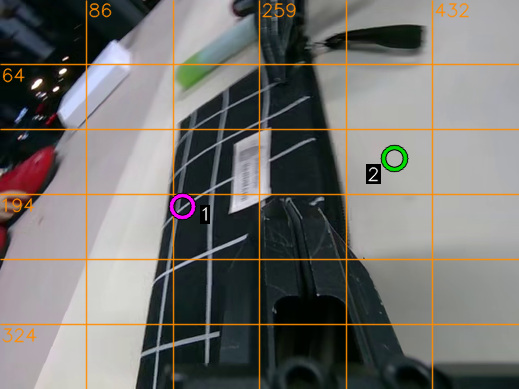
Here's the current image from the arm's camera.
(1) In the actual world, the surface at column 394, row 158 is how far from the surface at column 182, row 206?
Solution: Around 0.128 meters.
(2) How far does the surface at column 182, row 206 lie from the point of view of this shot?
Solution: Around 0.204 meters.
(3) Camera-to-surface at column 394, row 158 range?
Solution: Around 0.141 meters.
